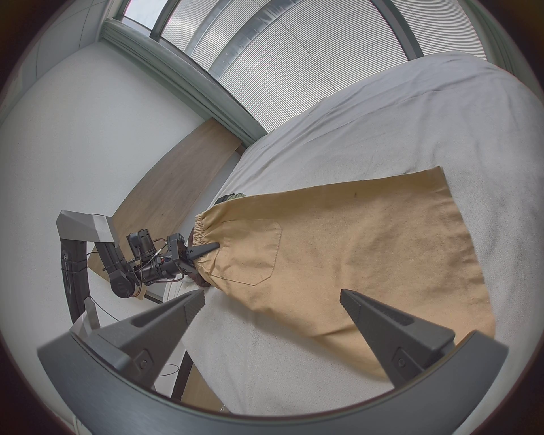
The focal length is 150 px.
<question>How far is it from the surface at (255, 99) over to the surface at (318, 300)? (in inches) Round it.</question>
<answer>56 inches</answer>
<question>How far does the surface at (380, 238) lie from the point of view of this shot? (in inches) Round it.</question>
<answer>6 inches</answer>
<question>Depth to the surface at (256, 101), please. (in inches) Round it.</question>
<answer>42 inches</answer>
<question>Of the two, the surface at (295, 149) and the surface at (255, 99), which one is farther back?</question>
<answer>the surface at (255, 99)</answer>
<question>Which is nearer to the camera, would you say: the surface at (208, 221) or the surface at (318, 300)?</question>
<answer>the surface at (318, 300)</answer>
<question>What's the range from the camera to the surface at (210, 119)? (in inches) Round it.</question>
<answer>45 inches</answer>
